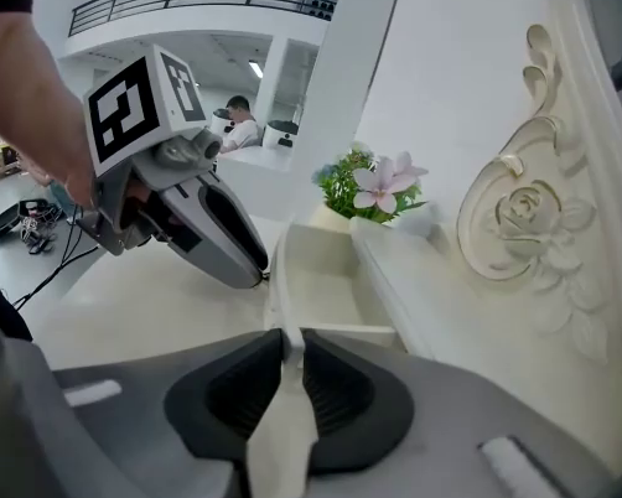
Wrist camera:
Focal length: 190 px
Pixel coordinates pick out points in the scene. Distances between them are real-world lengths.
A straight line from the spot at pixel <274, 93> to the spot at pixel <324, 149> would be two hundred thirty-eight centimetres long.
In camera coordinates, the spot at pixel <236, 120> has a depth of one hundred forty-eight centimetres.
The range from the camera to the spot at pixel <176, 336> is fourteen centimetres.
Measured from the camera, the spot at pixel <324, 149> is eighty-two centimetres away.
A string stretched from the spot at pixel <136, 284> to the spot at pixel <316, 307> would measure twenty centimetres.
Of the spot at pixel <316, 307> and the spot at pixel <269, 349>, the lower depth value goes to the spot at pixel <269, 349>.
